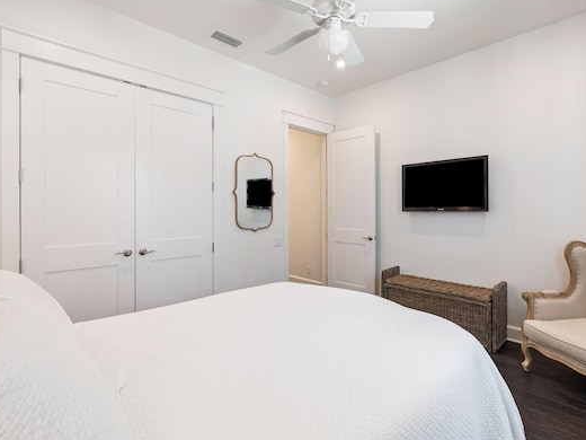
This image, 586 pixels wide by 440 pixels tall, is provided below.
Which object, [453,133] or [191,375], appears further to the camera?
[453,133]

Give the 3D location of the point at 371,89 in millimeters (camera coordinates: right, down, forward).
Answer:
(1031, -1702, 3918)

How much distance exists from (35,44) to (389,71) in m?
3.25

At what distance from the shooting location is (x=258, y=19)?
2.58 meters

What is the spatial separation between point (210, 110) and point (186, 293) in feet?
6.01

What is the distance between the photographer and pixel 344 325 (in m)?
1.43

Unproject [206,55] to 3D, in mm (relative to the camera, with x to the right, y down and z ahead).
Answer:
(-857, -1649, 3099)

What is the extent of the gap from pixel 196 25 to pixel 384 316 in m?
2.80

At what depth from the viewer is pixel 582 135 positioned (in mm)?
2431

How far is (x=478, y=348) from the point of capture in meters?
1.30

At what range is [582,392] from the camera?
6.76 ft

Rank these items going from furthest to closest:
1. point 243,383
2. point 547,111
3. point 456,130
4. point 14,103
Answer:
point 456,130 > point 547,111 > point 14,103 > point 243,383

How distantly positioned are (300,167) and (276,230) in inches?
68.7

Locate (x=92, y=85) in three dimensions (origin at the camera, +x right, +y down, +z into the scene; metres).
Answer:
(-1.56, -1.06, 2.48)

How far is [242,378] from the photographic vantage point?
102 centimetres

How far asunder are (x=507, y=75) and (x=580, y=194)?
4.24 ft

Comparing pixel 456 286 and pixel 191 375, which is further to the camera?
pixel 456 286

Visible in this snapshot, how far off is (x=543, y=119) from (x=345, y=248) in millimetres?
2509

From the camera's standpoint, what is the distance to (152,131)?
278 centimetres

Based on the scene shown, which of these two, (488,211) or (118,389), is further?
(488,211)

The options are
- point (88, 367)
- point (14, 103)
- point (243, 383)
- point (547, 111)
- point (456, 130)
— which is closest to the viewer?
point (88, 367)

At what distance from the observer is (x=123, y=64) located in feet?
8.57

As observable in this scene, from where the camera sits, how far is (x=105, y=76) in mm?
2528
